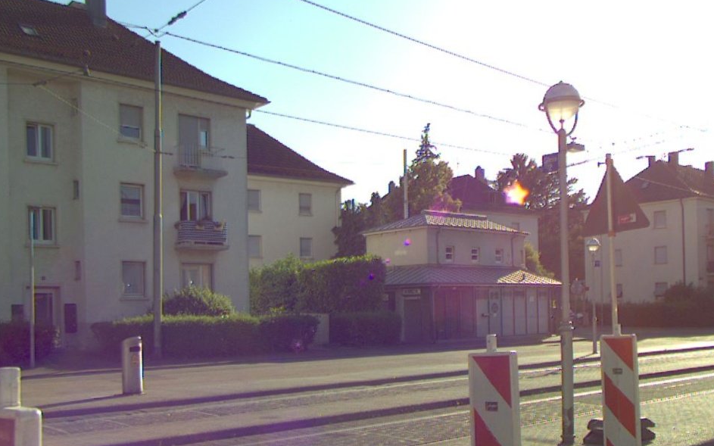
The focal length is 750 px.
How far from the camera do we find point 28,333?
21.6m

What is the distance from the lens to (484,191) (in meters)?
78.1

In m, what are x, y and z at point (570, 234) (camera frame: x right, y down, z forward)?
(2.28, 0.13, 8.19)

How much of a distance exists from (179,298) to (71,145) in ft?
22.4

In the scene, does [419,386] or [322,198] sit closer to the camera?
[419,386]

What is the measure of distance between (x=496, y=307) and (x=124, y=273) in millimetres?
17589

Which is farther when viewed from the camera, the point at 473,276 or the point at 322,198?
the point at 322,198

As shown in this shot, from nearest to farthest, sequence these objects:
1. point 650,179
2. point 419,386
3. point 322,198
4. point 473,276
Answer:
point 419,386
point 473,276
point 322,198
point 650,179

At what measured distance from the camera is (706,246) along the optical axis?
61.9m

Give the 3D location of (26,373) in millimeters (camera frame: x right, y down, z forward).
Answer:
(-8825, 3842, 19420)

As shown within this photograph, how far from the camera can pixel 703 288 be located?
54.1 metres

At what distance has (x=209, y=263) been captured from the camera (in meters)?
30.7

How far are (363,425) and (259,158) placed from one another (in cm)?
4202

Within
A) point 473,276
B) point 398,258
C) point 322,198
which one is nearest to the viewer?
point 473,276

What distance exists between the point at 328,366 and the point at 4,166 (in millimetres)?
13483

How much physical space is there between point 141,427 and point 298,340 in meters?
18.5

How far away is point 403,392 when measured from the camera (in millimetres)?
12867

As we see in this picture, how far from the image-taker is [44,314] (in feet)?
87.2

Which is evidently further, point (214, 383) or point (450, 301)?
point (450, 301)

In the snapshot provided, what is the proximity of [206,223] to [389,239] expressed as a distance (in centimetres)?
1146

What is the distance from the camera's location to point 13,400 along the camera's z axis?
41.2 feet

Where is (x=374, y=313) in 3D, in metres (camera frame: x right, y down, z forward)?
(0.69, 3.58, 30.52)

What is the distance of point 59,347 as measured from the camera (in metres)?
26.2
